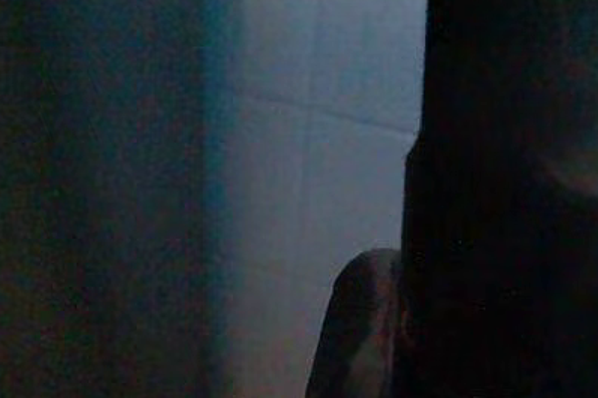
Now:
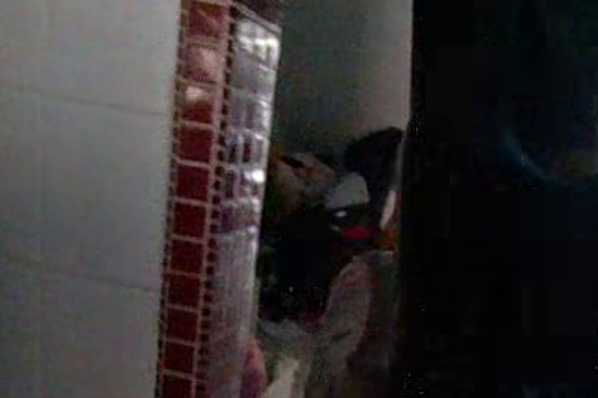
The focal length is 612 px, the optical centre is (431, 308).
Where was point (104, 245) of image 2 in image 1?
[386, 76]
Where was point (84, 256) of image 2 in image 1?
[360, 89]
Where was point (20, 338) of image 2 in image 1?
[277, 185]
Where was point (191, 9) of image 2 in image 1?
out of view
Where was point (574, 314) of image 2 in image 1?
on the gripper
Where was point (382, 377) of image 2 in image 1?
on the gripper
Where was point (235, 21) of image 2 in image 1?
out of view
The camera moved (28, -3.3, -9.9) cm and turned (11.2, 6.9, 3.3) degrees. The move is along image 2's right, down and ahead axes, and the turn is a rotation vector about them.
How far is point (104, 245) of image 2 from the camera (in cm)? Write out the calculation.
In image 1: (386, 76)
Lens distortion: small
Without the rotation = (386, 76) rotated by (-11.2, -6.9, -3.3) degrees = (305, 207)
Disparity in x = 305 - 104 = 201 px
Pixels from centre = 305 - 431 = -126 px
Depth = (focal length * move right - pixels from centre * move ahead) / disparity = (612 * 28 - (-126) * (-9.9)) / 201 = (17136 - 1247.4) / 201 = 15888.6 / 201 = 79.0 cm
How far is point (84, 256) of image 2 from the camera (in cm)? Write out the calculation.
In image 1: (360, 89)
Lens distortion: small
Without the rotation = (360, 89) rotated by (-11.2, -6.9, -3.3) degrees = (280, 220)
Disparity in x = 280 - 84 = 196 px
Pixels from centre = 280 - 431 = -151 px
Depth = (focal length * move right - pixels from centre * move ahead) / disparity = (612 * 28 - (-151) * (-9.9)) / 196 = (17136 - 1494.9) / 196 = 15641.1 / 196 = 79.8 cm
